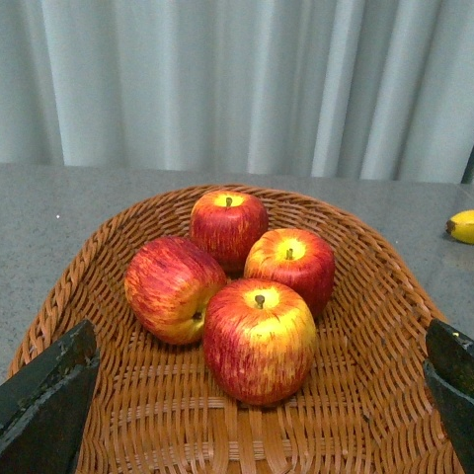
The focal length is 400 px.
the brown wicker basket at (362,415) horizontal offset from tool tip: 8.0 centimeters right
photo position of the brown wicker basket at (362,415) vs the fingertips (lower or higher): lower
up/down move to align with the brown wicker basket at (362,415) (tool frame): 14.3 centimeters down
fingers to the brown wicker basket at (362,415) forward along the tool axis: 7.9 centimeters
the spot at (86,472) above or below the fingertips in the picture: below
